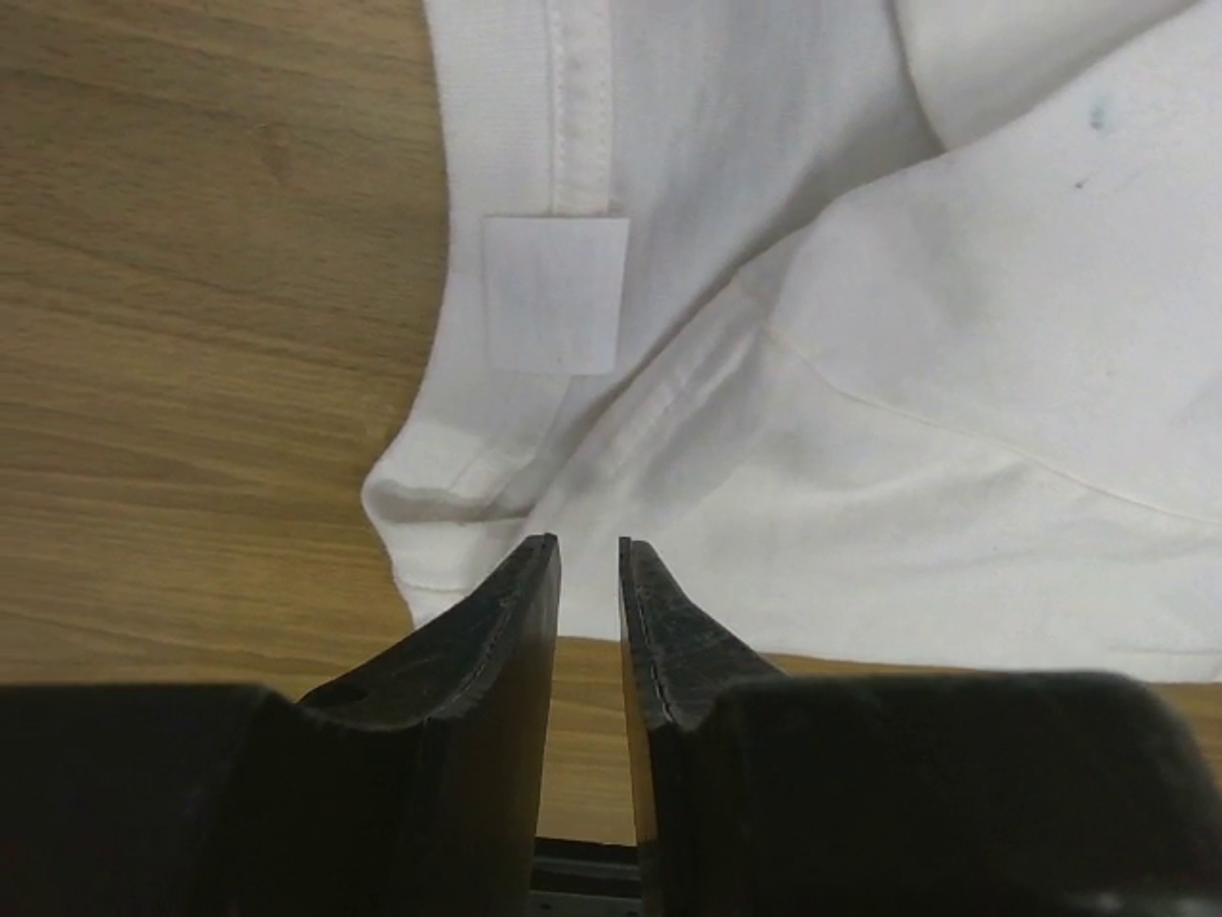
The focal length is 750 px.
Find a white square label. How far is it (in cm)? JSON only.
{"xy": [556, 291], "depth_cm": 14.4}
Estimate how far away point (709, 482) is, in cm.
16.4
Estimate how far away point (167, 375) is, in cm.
16.6
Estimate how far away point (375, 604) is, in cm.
21.7
